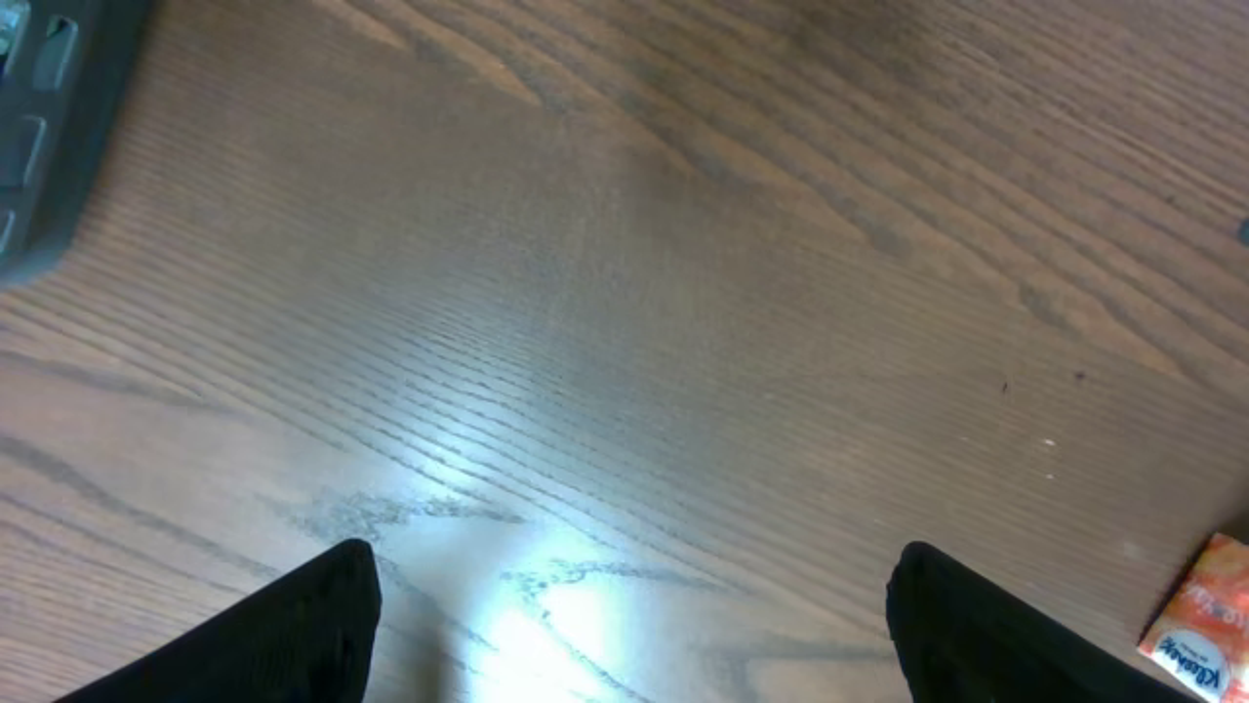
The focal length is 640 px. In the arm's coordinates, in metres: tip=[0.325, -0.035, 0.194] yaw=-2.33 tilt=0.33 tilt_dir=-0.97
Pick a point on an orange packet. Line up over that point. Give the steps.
Orange packet: pixel (1195, 643)
Spot straight below the gripper: (596, 366)
Error right in the image ~ 0.303 m
Error up in the image ~ -0.140 m
Image right, in the arm's axes = (cos(yaw), sin(yaw)) = (cos(-2.33), sin(-2.33)) = (-0.688, -0.725)
Image up, in the arm's axes = (-sin(yaw), cos(yaw)) = (0.725, -0.688)
Move = error right * image right + error up * image up = 0.303 * (-0.688, -0.725) + (-0.140) * (0.725, -0.688) = (-0.310, -0.123) m
New position = tip + move = (0.325, -0.035) + (-0.310, -0.123) = (0.015, -0.158) m
Distance to move = sqrt((-0.310)**2 + (-0.123)**2) = 0.334 m
Already lined up (within 0.02 m)? 0.334 >= 0.02, so no
